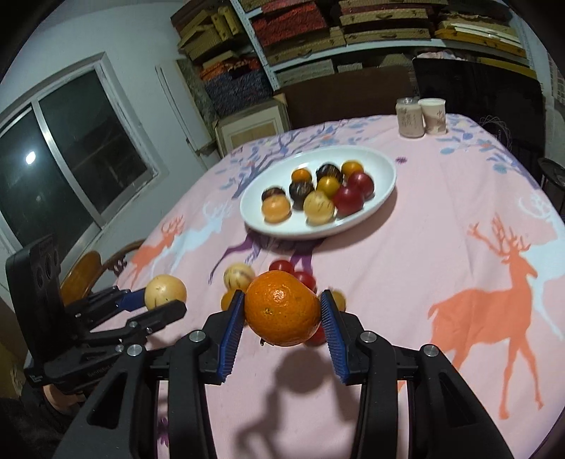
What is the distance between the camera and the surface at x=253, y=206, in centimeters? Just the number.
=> 37
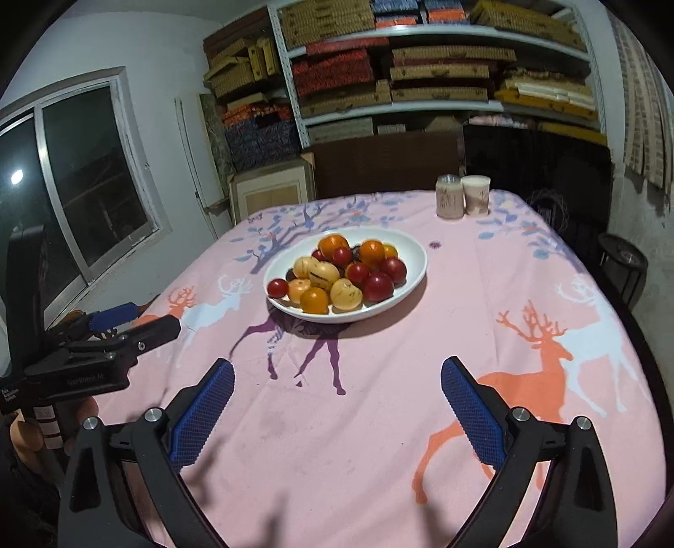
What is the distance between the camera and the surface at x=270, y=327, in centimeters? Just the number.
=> 36
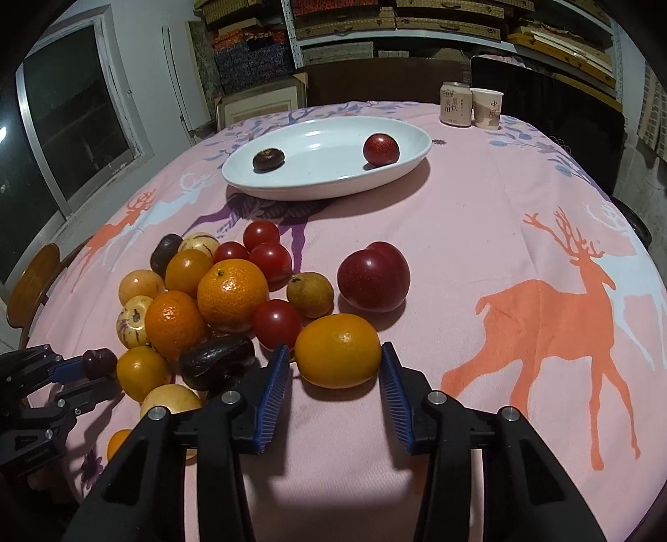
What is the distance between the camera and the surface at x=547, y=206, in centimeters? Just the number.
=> 19
